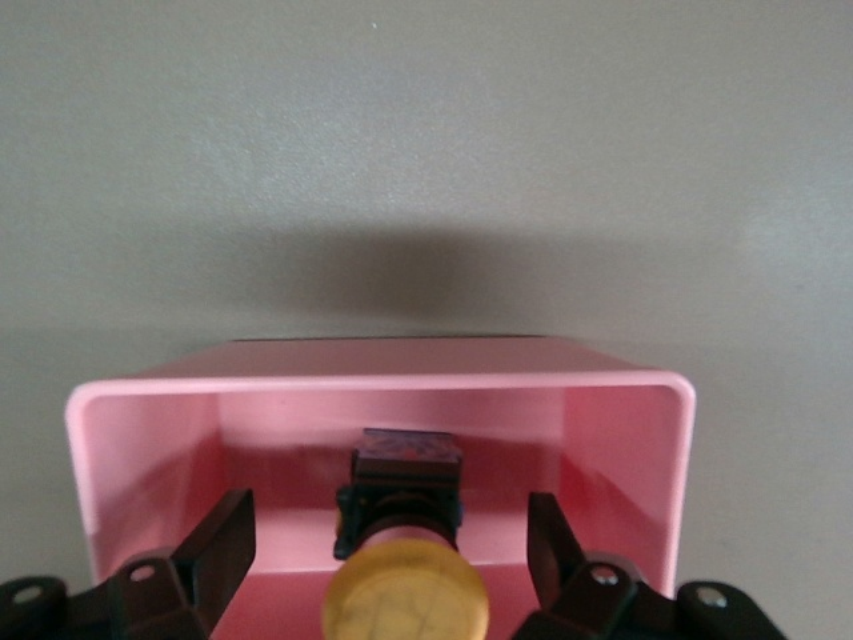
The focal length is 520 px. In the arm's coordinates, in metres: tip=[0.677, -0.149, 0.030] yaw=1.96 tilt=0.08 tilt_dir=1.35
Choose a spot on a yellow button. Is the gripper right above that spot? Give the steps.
Yellow button: at (401, 590)
Spot straight below the gripper: (395, 509)
Error right in the image ≈ 0.001 m
Error up in the image ≈ 0.006 m (measured parallel to the ground, though from here the point appears below the landing spot)
Image right, in the arm's axes = (cos(yaw), sin(yaw)) = (cos(1.96), sin(1.96)) = (-0.379, 0.925)
Image up, in the arm's axes = (-sin(yaw), cos(yaw)) = (-0.925, -0.379)
Move = error right × image right + error up × image up = 0.001 × (-0.379, 0.925) + 0.006 × (-0.925, -0.379) = (-0.006, -0.001) m
New position = tip + move = (0.677, -0.149) + (-0.006, -0.001) = (0.671, -0.150) m
Distance to move = √((-0.006)² + (-0.001)²) = 0.006 m
Lined up (within 0.02 m)? 0.006 < 0.02, so yes
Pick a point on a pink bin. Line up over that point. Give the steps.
Pink bin: at (547, 414)
Spot straight below the gripper: (395, 509)
Error right in the image ≈ 0.058 m
Error up in the image ≈ 0.018 m
Image right, in the arm's axes = (cos(yaw), sin(yaw)) = (cos(1.96), sin(1.96)) = (-0.379, 0.925)
Image up, in the arm's axes = (-sin(yaw), cos(yaw)) = (-0.925, -0.379)
Move = error right × image right + error up × image up = 0.058 × (-0.379, 0.925) + 0.018 × (-0.925, -0.379) = (-0.039, 0.047) m
New position = tip + move = (0.677, -0.149) + (-0.039, 0.047) = (0.638, -0.102) m
Distance to move = √((-0.039)² + 0.047²) = 0.061 m
Lined up already (within 0.02 m)? 0.061 ≥ 0.02, so no
